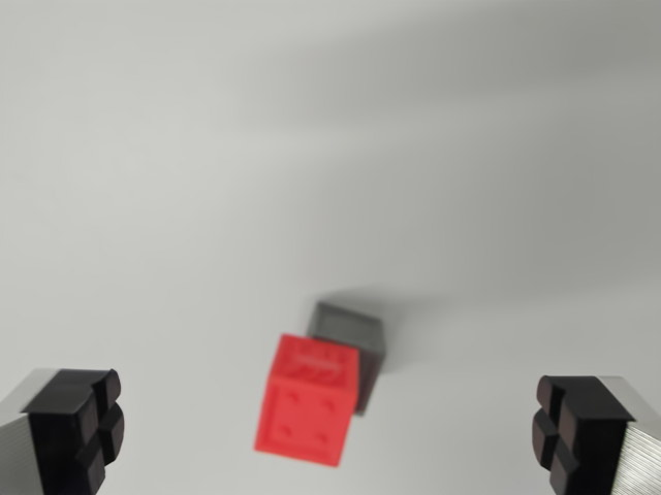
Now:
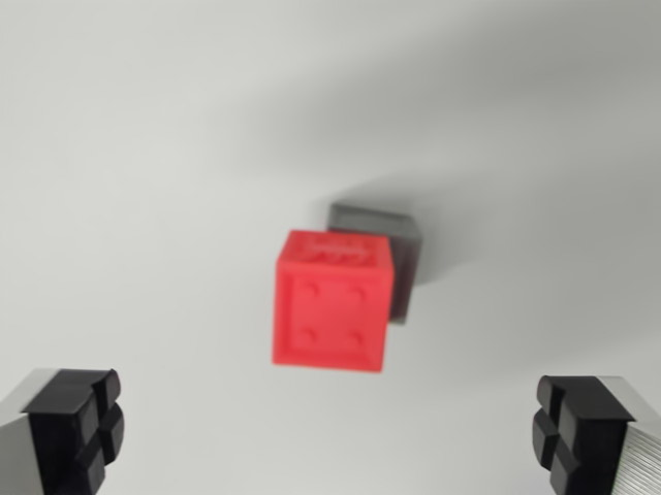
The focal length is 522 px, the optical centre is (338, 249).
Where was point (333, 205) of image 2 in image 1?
[318, 303]
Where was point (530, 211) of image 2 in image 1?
[478, 329]
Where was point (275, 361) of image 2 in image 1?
[255, 448]
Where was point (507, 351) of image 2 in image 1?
[447, 435]
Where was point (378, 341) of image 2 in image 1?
[339, 443]
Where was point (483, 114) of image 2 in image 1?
[450, 250]
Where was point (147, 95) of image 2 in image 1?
[176, 198]
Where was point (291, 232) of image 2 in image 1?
[282, 337]
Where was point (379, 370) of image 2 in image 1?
[337, 465]
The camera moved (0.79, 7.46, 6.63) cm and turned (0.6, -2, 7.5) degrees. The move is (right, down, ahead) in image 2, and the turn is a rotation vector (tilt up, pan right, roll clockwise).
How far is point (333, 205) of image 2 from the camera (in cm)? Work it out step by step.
In image 1: (318, 303)
Lens distortion: small
Without the rotation = (318, 303) rotated by (-0.6, 2, -7.5) degrees = (344, 309)
Shift in y = 309 - 205 = 104 px
Pixels from centre = 309 - 249 = 60 px
Depth = (focal length * move down - pixels from centre * move ahead) / shift = (522 * 7.46 - 60 * 6.63) / 104 = (3894.12 - 397.8) / 104 = 3496.32 / 104 = 33.6 cm
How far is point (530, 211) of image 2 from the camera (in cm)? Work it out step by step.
In image 1: (478, 329)
Lens distortion: small
Without the rotation = (478, 329) rotated by (-0.6, 2, -7.5) degrees = (508, 315)
Shift in y = 315 - 211 = 104 px
Pixels from centre = 315 - 249 = 66 px
Depth = (focal length * move down - pixels from centre * move ahead) / shift = (522 * 7.46 - 66 * 6.63) / 104 = (3894.12 - 437.58) / 104 = 3456.54 / 104 = 33.2 cm
